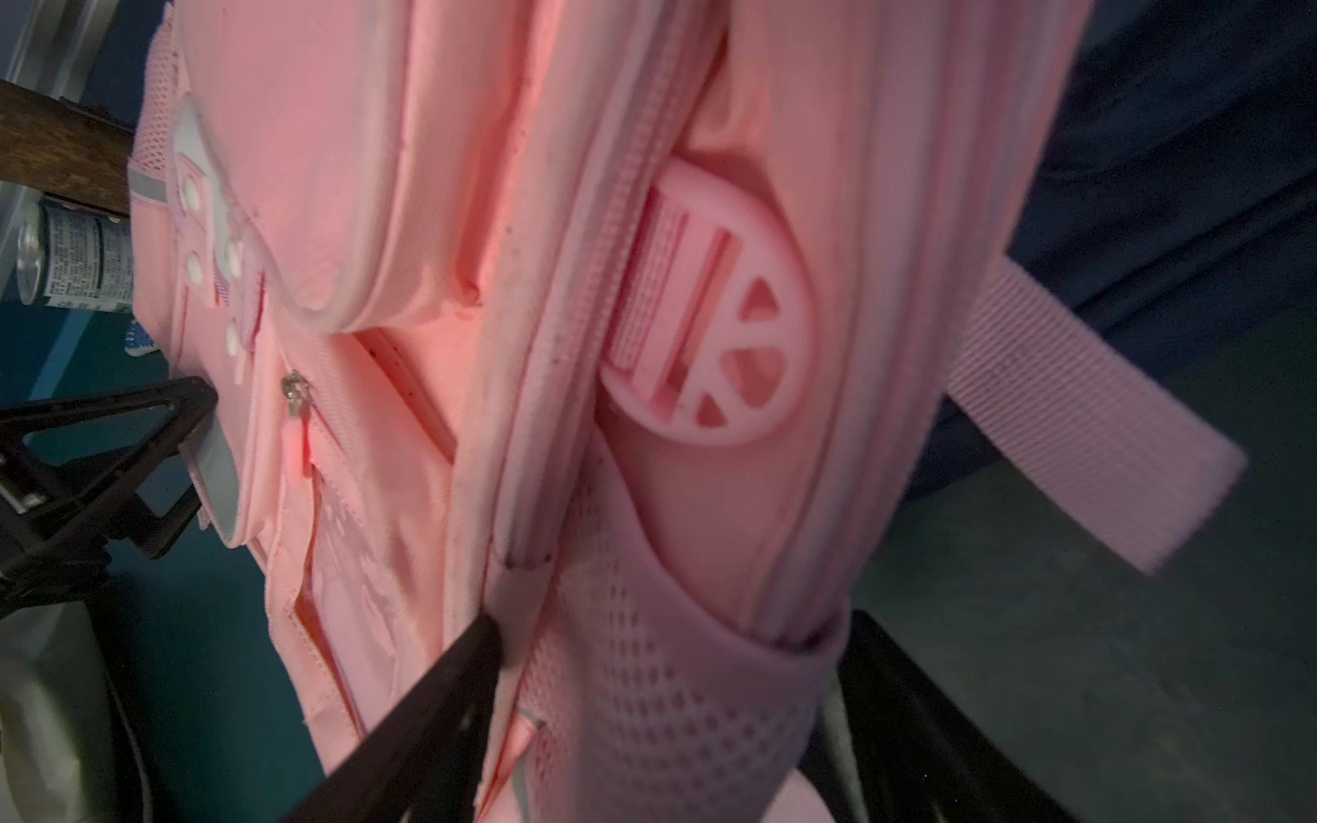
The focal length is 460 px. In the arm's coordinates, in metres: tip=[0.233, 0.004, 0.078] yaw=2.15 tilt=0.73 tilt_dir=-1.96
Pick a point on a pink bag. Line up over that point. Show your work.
Pink bag: pixel (578, 278)
Where the gripper would land: (658, 659)
Gap right in the picture: about 0.001 m
Gap up in the picture: about 0.067 m
Picture right, in the arm's axes = (cos(yaw), sin(yaw)) = (cos(2.15), sin(2.15)) = (-0.547, 0.837)
Picture up, in the arm's axes = (-sin(yaw), cos(yaw)) = (-0.837, -0.547)
Move = gap right * picture right + gap up * picture up = 0.001 * (-0.547, 0.837) + 0.067 * (-0.837, -0.547) = (-0.057, -0.036) m
Target = tip + move = (0.233, 0.004) + (-0.057, -0.036) = (0.176, -0.032) m
Length of the move = sqrt((-0.057)^2 + (-0.036)^2) = 0.067 m
Lined up to begin with (within 0.02 m)? 0.067 >= 0.02, so no
